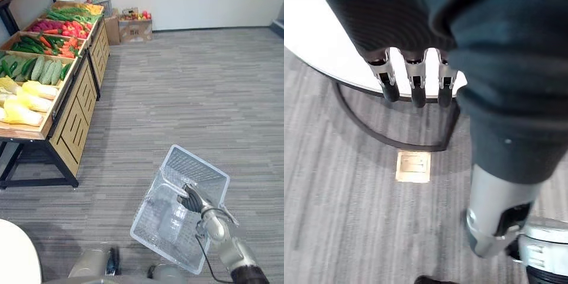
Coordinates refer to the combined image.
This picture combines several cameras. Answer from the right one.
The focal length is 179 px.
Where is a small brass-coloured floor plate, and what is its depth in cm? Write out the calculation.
Position in the image: (413, 166)
Edges: (396, 165), (430, 168)
Apparent size = sqrt((430 - 396)^2 + (168 - 165)^2) = 34 px
True size ≈ 12.7 cm
Distance = focal length * true size / apparent size = 179 * 12.7 / 34 = 66.9 cm
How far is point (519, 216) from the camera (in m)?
0.134
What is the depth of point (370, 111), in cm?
72.6
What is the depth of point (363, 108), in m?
0.729
